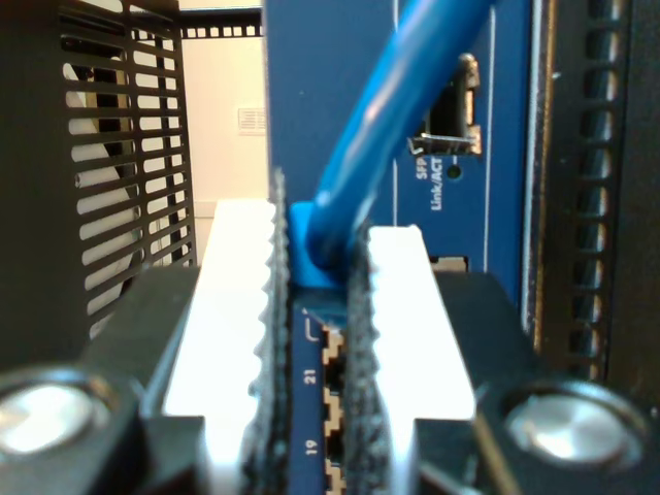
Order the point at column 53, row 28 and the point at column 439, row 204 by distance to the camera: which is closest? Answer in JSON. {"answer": "point at column 439, row 204"}
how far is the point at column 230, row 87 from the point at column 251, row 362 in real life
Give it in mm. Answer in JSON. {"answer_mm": 2608}
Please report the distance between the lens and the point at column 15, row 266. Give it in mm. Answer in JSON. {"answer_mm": 299}
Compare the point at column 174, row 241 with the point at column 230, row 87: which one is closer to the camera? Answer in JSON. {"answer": "point at column 174, row 241"}
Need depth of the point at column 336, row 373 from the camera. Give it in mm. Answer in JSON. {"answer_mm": 125}
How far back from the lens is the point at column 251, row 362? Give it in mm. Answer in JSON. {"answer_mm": 75}
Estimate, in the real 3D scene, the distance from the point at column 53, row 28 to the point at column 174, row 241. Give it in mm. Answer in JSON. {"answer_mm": 213}
